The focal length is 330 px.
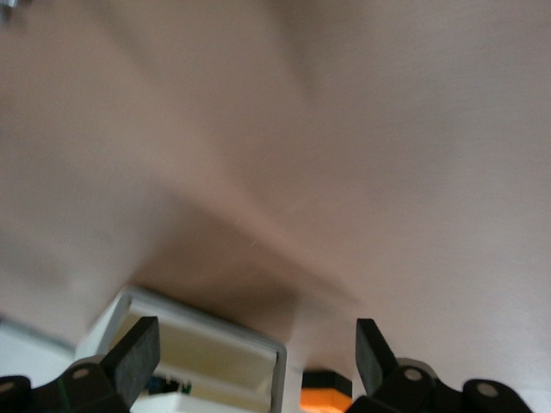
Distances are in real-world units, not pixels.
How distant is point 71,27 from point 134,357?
192mm

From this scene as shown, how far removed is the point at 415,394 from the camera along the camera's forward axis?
98mm

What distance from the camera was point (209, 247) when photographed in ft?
1.187

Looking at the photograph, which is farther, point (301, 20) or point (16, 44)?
point (16, 44)

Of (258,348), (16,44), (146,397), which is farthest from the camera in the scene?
(258,348)

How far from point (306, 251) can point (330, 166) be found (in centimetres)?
11.8

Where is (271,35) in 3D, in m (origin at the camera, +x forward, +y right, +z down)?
(0.182, -0.004, -0.096)

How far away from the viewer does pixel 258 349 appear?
0.540 metres

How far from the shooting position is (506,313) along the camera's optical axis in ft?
1.217

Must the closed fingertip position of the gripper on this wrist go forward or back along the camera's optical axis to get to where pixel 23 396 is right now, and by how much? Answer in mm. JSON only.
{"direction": "back", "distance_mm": 65}

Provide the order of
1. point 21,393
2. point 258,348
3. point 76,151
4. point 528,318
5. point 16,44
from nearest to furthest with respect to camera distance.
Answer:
point 21,393 < point 16,44 < point 76,151 < point 528,318 < point 258,348

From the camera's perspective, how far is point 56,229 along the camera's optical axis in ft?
1.258

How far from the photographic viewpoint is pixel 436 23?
16.5 centimetres

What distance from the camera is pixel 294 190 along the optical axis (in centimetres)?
27.3

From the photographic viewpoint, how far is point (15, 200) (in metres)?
0.349

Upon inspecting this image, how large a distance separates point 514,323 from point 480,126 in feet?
0.979

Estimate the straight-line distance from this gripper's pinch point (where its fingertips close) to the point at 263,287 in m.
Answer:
0.252

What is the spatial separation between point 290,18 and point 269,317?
40.3cm

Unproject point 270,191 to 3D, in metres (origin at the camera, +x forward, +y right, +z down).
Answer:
(0.278, -0.006, -0.016)

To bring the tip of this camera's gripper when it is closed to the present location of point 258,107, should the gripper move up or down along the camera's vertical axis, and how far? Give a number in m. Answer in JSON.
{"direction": "up", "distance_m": 0.129}

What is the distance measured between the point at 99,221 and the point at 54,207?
0.154 ft

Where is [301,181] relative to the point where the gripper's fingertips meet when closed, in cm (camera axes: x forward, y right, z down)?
(10.0, 2.9, -8.4)

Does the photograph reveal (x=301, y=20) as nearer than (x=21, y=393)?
No

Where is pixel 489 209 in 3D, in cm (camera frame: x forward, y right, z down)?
(25.5, 16.3, -0.1)

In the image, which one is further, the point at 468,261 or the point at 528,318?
the point at 528,318

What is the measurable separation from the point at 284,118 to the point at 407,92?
77 mm

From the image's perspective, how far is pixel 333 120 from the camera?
0.712 feet
